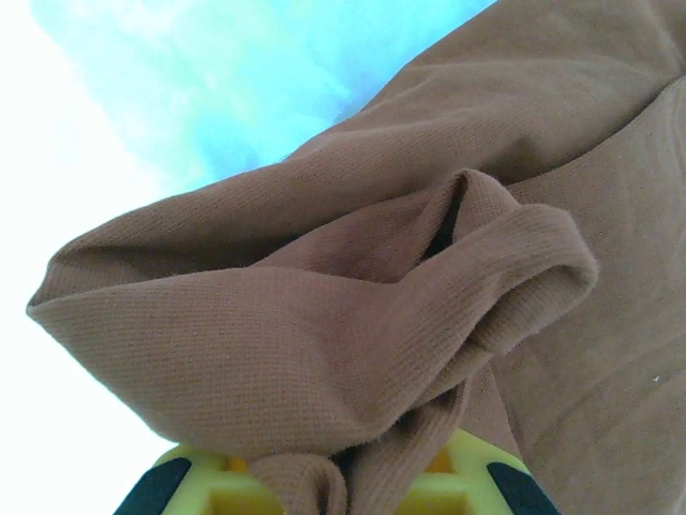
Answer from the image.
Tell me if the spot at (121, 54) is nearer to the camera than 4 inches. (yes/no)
no
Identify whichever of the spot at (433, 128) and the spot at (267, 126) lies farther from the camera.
spot at (267, 126)
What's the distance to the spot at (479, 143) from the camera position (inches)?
5.1
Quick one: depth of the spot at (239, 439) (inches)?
2.4
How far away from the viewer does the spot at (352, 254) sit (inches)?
4.2
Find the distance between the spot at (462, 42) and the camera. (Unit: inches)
5.9
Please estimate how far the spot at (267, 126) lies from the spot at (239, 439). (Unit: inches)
4.2
